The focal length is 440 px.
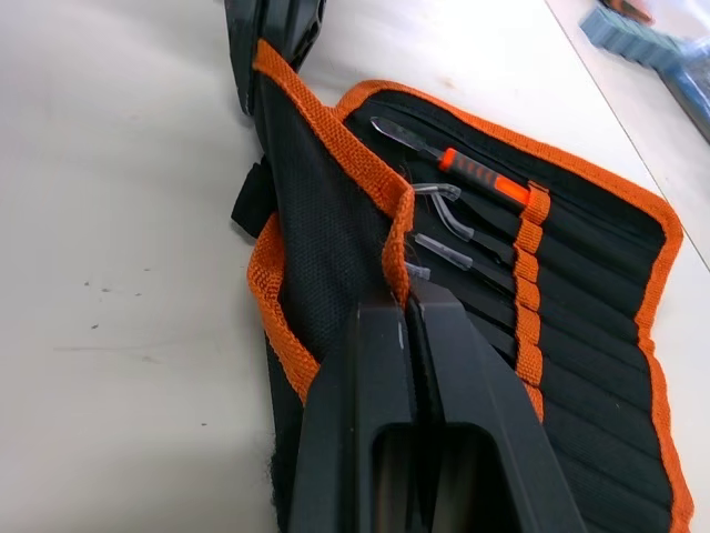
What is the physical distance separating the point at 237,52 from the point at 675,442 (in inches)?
8.19

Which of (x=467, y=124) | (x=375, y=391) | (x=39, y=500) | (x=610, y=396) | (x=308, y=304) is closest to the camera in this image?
(x=375, y=391)

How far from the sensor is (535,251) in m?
0.176

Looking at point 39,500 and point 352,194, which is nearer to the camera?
point 39,500

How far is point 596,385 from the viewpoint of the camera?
153 mm

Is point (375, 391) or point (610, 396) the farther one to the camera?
point (610, 396)

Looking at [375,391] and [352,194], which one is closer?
[375,391]

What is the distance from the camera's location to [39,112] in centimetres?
12.8

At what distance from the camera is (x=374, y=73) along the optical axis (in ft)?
0.690

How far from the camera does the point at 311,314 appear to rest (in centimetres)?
11.3

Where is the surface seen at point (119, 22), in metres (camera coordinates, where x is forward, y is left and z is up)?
(0.161, 0.088, 0.090)

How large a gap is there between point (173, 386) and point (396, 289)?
58 millimetres

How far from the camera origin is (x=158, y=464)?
0.308ft

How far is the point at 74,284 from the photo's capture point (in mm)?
108

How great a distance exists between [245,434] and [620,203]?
7.28 inches

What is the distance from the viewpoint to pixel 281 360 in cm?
11.2

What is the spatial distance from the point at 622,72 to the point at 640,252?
24.5 cm

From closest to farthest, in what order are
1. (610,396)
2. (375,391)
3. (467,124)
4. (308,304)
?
(375,391) < (308,304) < (610,396) < (467,124)

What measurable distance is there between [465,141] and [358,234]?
94 mm

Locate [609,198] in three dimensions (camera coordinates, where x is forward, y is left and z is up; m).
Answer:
(0.195, -0.116, 0.029)

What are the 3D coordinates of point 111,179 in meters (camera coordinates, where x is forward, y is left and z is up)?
(0.125, 0.070, 0.024)

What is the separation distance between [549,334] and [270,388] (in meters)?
0.103

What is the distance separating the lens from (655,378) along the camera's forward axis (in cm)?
16.5
